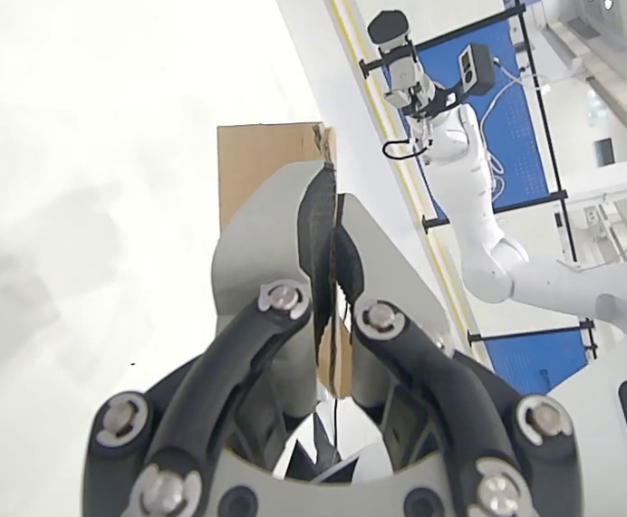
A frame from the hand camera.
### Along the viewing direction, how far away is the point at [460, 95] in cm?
60.5

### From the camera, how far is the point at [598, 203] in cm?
500.4

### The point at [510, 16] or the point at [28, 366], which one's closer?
point at [28, 366]

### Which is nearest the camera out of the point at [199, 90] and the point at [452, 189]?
point at [199, 90]

